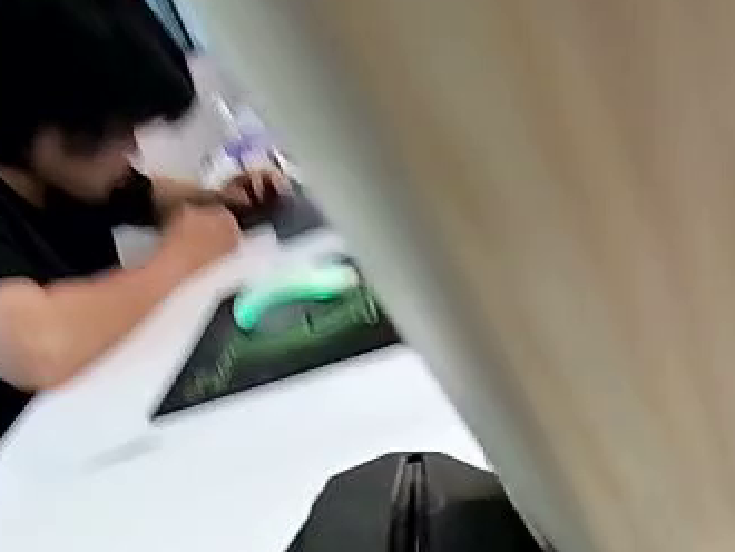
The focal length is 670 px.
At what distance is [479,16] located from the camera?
0.034 m

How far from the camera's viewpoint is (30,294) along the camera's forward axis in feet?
2.315

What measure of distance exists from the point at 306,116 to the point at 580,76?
0.014 meters

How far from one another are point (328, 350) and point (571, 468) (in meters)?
0.465

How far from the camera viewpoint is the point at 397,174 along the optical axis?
37 millimetres

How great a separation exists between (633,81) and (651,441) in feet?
0.073

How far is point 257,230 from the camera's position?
90.9cm

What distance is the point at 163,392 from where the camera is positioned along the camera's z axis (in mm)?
544

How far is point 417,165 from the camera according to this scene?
0.120 feet

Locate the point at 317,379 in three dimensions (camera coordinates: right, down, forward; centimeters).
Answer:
(-3.5, 7.2, 46.7)

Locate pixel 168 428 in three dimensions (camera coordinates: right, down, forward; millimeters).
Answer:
(-145, 110, 485)

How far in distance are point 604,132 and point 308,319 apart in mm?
542

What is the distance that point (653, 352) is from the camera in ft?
0.130

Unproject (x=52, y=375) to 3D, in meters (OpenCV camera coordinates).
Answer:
(-0.304, 0.098, 0.667)

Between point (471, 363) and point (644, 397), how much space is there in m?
0.011

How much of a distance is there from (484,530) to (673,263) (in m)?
0.040

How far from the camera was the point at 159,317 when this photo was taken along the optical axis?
732 mm

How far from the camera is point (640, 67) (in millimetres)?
35
